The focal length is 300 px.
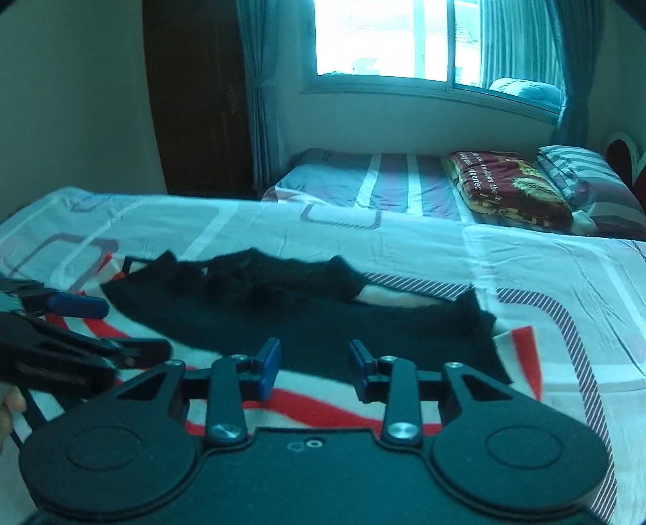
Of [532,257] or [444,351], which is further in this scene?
[532,257]

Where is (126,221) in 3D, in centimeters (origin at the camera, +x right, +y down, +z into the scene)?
(-32.3, -8.9, 42.7)

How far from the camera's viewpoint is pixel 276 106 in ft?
5.078

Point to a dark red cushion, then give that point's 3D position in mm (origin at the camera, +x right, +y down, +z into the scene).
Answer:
(509, 182), at (772, -374, 993)

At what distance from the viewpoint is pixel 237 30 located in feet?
4.462

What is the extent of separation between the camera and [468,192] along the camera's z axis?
3.316 ft

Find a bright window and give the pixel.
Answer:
[388, 40]

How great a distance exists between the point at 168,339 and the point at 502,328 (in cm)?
27.7

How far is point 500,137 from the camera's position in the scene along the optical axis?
4.538 ft

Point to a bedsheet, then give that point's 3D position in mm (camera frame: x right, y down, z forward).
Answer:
(525,259), at (254, -19, 305)

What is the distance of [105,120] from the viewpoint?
1.445 metres

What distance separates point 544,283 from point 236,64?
197.3cm

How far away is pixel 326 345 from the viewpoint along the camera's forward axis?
21.8 cm

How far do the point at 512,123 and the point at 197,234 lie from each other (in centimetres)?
180.0

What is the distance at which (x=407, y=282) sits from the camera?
0.285 metres

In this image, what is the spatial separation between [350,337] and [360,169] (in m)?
1.341

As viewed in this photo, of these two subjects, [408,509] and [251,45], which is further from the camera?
[251,45]

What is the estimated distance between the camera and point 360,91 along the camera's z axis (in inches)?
57.98

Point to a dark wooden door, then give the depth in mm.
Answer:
(198,93), 1661 mm

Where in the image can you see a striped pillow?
[594, 178]

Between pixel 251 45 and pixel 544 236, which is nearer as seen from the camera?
pixel 544 236

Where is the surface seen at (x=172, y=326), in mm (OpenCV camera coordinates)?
(-122, 43, 230)
